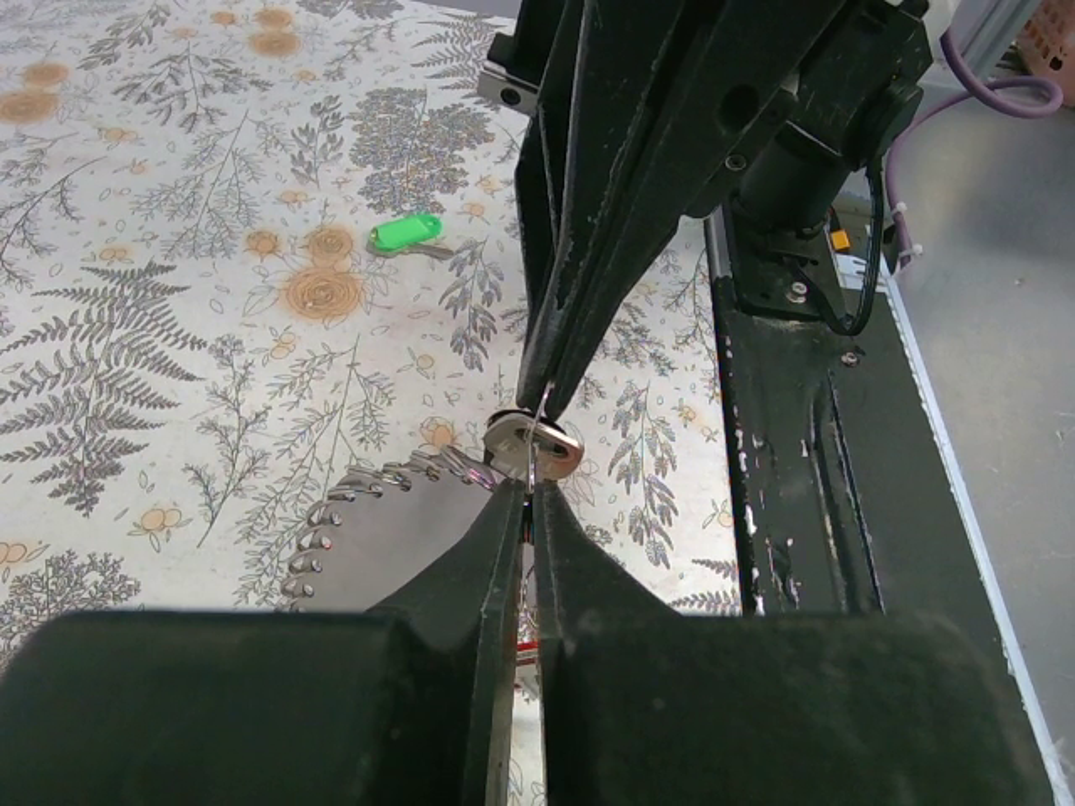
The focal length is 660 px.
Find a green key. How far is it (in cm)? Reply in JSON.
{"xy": [407, 230], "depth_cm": 40.5}
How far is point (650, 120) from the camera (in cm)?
13.4
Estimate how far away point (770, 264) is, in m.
0.427
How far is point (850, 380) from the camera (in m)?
0.385
